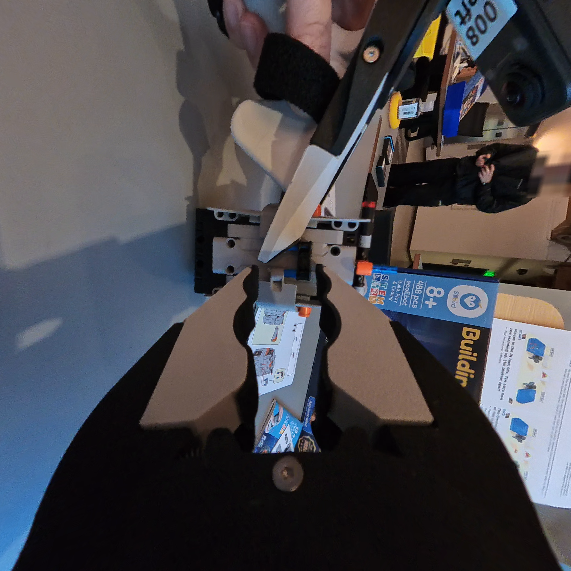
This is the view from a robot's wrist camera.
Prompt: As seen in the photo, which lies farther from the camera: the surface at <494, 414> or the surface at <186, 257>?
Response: The surface at <494, 414>.

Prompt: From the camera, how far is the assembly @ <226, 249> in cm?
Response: 16.5 centimetres.

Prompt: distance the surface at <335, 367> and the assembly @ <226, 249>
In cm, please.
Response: 11.3 centimetres.

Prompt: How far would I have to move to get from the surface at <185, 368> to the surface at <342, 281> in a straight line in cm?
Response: 7.3 centimetres.

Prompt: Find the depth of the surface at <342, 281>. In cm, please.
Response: 11.7 centimetres.

